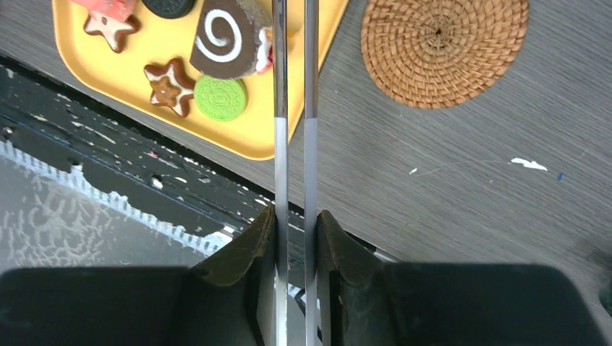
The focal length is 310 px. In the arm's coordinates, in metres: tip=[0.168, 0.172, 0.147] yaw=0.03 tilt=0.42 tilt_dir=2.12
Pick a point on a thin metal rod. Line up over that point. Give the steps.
Thin metal rod: pixel (281, 241)
Where the gripper would land: (332, 119)
Error right in the image ≈ 0.001 m
Error up in the image ≈ 0.006 m (measured parallel to the ground, though from here the point appears below the landing spot)
Image right, in the arm's axes = (cos(yaw), sin(yaw)) = (cos(0.03), sin(0.03)) = (1.000, 0.030)
Image up, in the arm's axes = (-sin(yaw), cos(yaw)) = (-0.030, 1.000)
Move = error right × image right + error up × image up = 0.001 × (1.000, 0.030) + 0.006 × (-0.030, 1.000) = (0.001, 0.006) m
New position = tip + move = (0.168, 0.172) + (0.001, 0.006) = (0.169, 0.178) m
Length of the move = √(0.001² + 0.006²) = 0.006 m
Lined up before the move (within 0.02 m)? 0.006 < 0.02, so yes
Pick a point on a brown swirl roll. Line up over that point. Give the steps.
Brown swirl roll: pixel (232, 21)
Where the gripper would land: (332, 119)
Error right in the image ≈ -0.066 m
Error up in the image ≈ 0.077 m
Image right, in the arm's axes = (cos(yaw), sin(yaw)) = (cos(0.03), sin(0.03)) = (1.000, 0.030)
Image up, in the arm's axes = (-sin(yaw), cos(yaw)) = (-0.030, 1.000)
Move = error right × image right + error up × image up = -0.066 × (1.000, 0.030) + 0.077 × (-0.030, 1.000) = (-0.068, 0.075) m
New position = tip + move = (0.168, 0.172) + (-0.068, 0.075) = (0.100, 0.247) m
Length of the move = √((-0.068)² + 0.075²) = 0.101 m
Lined up before the move (within 0.02 m)? 0.101 ≥ 0.02, so no
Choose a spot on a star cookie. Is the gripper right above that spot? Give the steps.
Star cookie: pixel (172, 86)
Where the gripper would land: (332, 119)
Error right in the image ≈ -0.135 m
Error up in the image ≈ 0.026 m
Image right, in the arm's axes = (cos(yaw), sin(yaw)) = (cos(0.03), sin(0.03)) = (1.000, 0.030)
Image up, in the arm's axes = (-sin(yaw), cos(yaw)) = (-0.030, 1.000)
Move = error right × image right + error up × image up = -0.135 × (1.000, 0.030) + 0.026 × (-0.030, 1.000) = (-0.136, 0.022) m
New position = tip + move = (0.168, 0.172) + (-0.136, 0.022) = (0.032, 0.194) m
Length of the move = √((-0.136)² + 0.022²) = 0.138 m
Lined up (within 0.02 m)? 0.138 ≥ 0.02, so no
